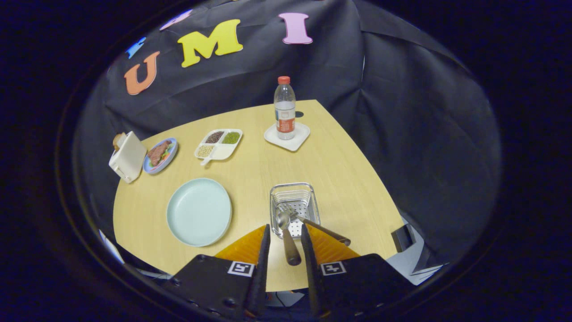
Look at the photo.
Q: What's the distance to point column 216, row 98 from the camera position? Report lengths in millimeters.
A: around 646 millimeters
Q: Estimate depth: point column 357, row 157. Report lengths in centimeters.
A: around 40.2 centimeters
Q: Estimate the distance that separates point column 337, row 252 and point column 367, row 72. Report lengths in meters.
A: around 0.928 meters
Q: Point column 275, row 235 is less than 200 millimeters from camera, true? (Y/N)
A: N
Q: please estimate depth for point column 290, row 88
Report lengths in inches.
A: around 12.9 inches
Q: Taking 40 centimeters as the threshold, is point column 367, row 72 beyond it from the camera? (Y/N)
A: Y
